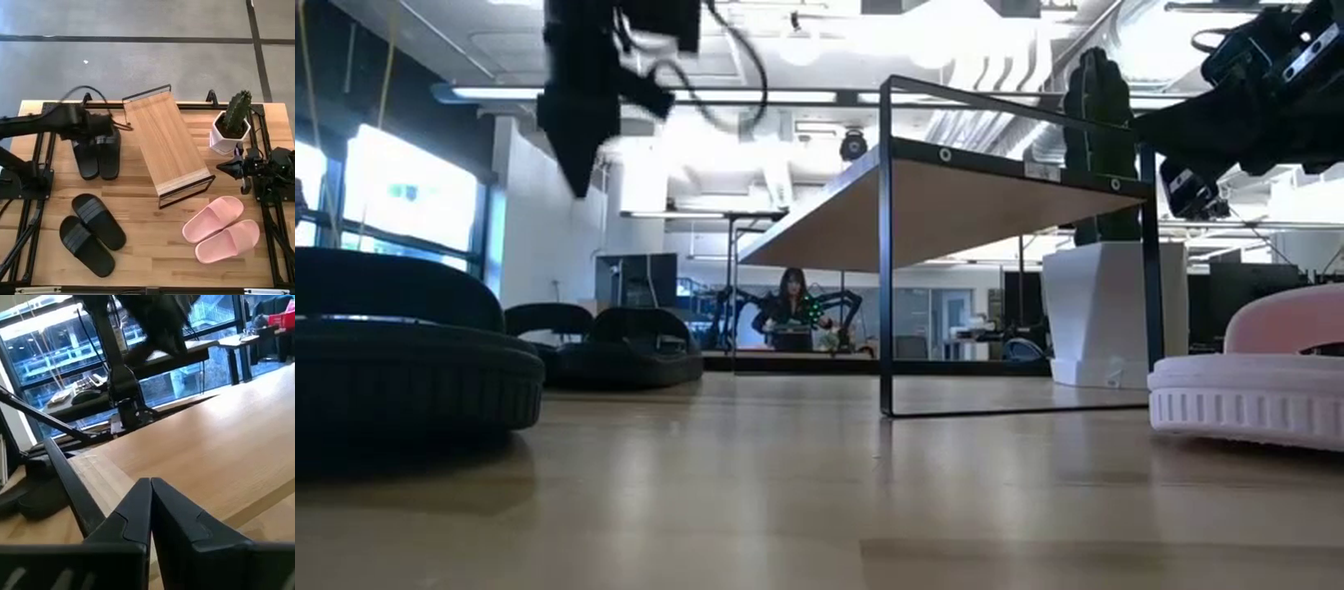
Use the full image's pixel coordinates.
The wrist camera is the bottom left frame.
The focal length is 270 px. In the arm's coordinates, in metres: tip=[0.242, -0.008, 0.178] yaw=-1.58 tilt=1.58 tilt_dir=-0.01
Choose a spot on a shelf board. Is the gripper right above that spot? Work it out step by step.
Shelf board: pixel (253, 442)
Where the gripper would land: (177, 578)
Gap right in the picture ≈ 0.088 m
Gap up in the picture ≈ 0.117 m
Picture right, in the arm's axes = (cos(yaw), sin(yaw)) = (cos(-1.58), sin(-1.58)) = (-0.009, -1.000)
Picture up, in the arm's axes = (-sin(yaw), cos(yaw)) = (1.000, -0.009)
Move = gap right * picture right + gap up * picture up = 0.088 * (-0.009, -1.000) + 0.117 * (1.000, -0.009) = (0.116, -0.089) m
Target = tip + move = (0.242, -0.008) + (0.116, -0.089) = (0.358, -0.097) m
Distance to move = sqrt(0.116^2 + (-0.089)^2) = 0.146 m
Lined up (within 0.02 m)? 0.146 >= 0.02, so no
